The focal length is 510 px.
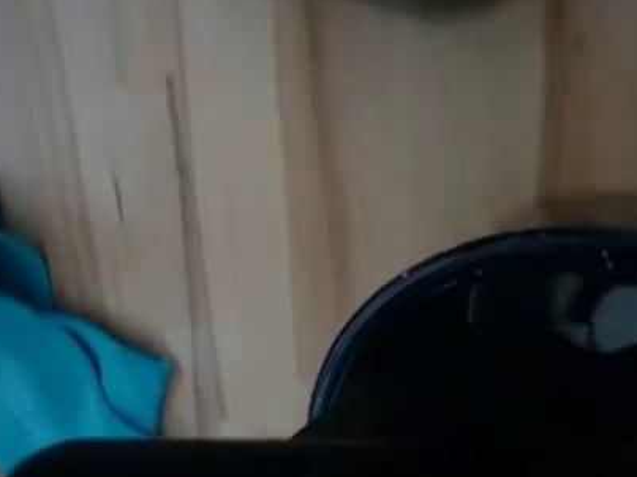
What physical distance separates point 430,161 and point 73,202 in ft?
0.59

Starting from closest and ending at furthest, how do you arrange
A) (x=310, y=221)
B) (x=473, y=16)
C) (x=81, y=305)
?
(x=473, y=16), (x=310, y=221), (x=81, y=305)

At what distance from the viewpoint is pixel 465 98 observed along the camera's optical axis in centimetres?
15.8

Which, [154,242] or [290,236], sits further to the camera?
[154,242]

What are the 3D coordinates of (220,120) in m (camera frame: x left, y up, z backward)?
(0.037, 0.046, -0.209)

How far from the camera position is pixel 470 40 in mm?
153

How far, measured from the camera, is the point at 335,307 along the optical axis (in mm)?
199

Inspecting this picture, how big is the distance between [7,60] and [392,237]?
20.9 centimetres

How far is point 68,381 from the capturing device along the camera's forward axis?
10.69 inches

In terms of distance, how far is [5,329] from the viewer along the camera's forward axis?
10.66 inches

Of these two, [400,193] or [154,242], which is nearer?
[400,193]

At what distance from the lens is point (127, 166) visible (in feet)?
0.79

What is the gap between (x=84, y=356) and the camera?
27.1 centimetres

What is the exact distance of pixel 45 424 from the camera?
0.895ft

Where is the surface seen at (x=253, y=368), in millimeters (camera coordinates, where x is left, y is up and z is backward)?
(28, -57, -228)

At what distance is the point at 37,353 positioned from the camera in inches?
10.76

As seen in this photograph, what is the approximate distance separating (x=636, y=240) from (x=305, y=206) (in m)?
0.11

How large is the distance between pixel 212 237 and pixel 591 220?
0.488ft

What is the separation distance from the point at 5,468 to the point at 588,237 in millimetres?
325

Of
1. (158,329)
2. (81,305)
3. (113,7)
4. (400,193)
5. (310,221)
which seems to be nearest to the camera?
(400,193)

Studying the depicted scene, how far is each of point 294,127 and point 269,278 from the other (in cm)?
6.2

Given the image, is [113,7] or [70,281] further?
[70,281]

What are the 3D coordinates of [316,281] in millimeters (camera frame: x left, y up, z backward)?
(0, -17, -201)
